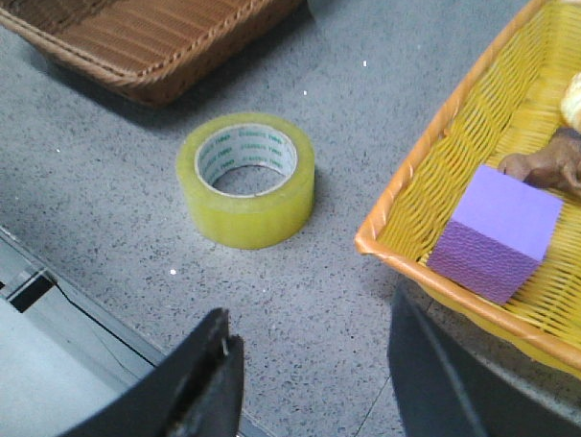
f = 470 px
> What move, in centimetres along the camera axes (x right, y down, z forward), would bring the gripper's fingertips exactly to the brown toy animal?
[20.7, -6.9, 27.2]
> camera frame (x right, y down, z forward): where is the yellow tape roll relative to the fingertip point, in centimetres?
[-6.4, -9.1, 29.2]
